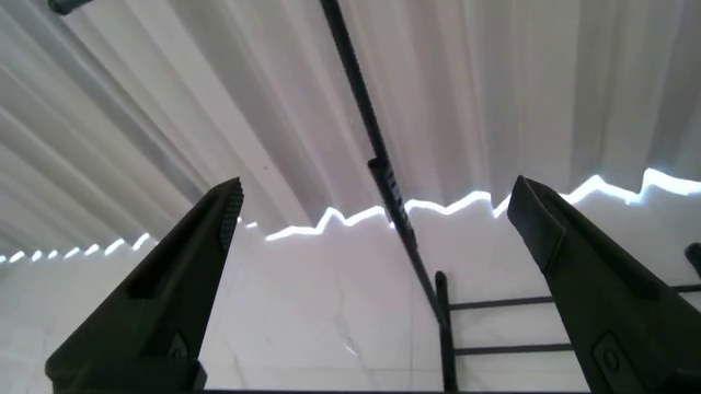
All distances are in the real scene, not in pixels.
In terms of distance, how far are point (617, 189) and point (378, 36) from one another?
0.96m

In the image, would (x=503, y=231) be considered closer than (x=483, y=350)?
No

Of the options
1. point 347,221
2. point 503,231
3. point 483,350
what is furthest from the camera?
point 347,221

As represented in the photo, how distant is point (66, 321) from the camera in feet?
5.60

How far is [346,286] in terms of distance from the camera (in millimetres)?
1325

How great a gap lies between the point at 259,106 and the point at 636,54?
1.09 metres

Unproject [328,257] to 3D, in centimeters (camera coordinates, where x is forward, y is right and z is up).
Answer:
(142.9, -8.1, -23.4)

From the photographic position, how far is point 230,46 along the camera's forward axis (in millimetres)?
1033

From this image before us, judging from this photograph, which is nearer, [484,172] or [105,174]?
[484,172]

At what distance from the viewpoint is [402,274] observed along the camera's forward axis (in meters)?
1.28

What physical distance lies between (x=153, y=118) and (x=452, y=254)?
1.19m

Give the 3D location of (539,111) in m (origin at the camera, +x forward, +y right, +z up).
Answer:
(1.086, 0.588, 0.273)

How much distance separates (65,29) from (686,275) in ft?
6.35

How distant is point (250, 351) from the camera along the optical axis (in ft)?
4.21

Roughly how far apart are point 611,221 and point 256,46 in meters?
1.24

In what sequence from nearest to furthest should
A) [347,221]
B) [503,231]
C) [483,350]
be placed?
[483,350] < [503,231] < [347,221]

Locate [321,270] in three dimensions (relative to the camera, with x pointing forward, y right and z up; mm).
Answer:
(1404, -106, -282)

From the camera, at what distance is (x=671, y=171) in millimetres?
1154

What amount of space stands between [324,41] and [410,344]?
944 mm

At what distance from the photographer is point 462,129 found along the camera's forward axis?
1.17m

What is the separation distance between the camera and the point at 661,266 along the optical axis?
1015 mm

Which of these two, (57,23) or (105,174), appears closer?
(57,23)

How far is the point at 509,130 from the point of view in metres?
1.15
